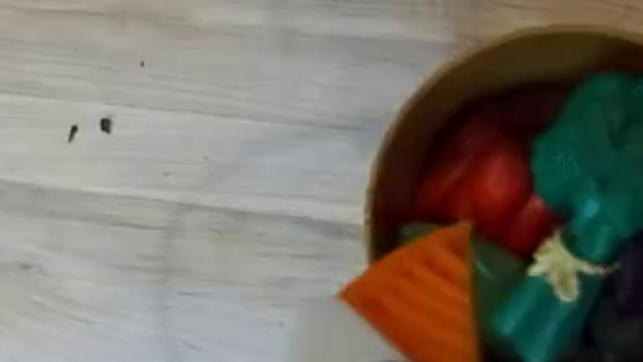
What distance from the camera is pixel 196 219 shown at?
14.34 inches

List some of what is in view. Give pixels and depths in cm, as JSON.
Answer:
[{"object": "bucket", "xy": [578, 226], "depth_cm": 23.1}, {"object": "vegetable", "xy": [615, 190], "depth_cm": 21.5}]

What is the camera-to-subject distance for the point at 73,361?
0.375 metres

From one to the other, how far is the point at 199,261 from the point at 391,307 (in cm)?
22.9

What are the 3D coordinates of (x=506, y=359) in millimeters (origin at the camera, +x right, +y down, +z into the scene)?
(69, 67, 254)

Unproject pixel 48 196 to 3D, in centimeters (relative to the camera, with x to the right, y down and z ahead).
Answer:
(-14.0, 0.9, 38.7)

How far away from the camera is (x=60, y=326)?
1.242 feet

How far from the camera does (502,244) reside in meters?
0.264

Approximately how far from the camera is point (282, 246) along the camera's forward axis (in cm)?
35.1

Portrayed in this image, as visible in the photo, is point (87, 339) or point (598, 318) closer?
point (598, 318)

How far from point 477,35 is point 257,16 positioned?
4.40 inches

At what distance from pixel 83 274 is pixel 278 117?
0.130 meters

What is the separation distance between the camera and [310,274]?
0.346 metres

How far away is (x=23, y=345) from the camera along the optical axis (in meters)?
0.383

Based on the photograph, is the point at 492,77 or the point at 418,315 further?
the point at 492,77

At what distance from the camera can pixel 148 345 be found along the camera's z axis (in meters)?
0.365

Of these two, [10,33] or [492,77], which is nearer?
[492,77]

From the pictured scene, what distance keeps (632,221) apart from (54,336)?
0.295 m
